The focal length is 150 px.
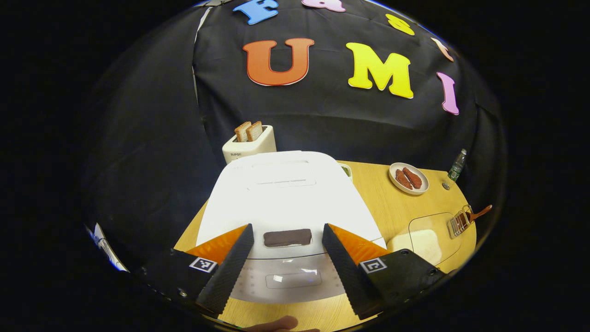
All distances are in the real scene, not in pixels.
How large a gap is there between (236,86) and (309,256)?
0.744m

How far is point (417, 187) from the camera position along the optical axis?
0.428m

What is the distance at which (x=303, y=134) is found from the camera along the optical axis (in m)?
0.703

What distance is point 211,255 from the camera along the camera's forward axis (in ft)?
0.257

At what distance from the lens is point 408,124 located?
0.563 metres

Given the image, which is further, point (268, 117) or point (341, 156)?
point (341, 156)

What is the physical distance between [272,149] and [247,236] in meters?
0.458

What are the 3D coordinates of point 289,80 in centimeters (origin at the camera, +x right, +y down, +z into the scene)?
(-2.2, -44.3, 54.2)

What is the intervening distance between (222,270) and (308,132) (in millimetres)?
696

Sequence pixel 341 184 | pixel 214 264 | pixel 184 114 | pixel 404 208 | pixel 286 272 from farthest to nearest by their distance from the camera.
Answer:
pixel 184 114 > pixel 404 208 > pixel 341 184 > pixel 286 272 > pixel 214 264

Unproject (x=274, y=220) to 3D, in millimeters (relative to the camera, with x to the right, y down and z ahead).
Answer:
(-26, 73, 173)

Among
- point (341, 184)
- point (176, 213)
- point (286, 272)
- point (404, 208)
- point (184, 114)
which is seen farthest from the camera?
point (176, 213)

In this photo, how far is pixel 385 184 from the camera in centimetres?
49.0

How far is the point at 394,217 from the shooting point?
0.350m

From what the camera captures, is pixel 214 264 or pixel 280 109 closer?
pixel 214 264

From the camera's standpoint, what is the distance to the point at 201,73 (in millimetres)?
460

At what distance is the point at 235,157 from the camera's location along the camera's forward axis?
1.276 feet

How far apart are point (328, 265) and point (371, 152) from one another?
730 mm

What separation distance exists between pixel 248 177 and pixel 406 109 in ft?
2.596

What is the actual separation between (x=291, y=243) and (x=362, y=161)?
2.384ft

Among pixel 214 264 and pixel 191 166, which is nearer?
pixel 214 264

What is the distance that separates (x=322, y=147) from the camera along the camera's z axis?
734 millimetres

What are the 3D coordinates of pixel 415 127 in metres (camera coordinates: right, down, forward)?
(0.644, -0.253, 0.559)
